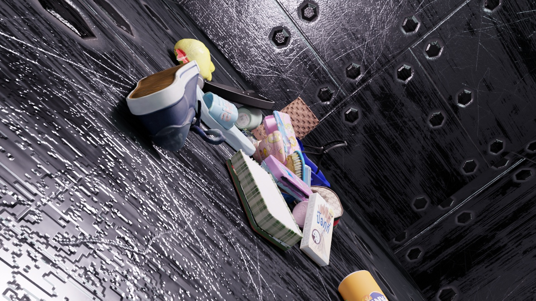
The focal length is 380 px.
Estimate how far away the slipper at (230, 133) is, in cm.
94.1
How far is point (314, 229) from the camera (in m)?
0.87
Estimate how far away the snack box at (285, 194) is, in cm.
99.1
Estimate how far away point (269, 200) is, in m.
0.72
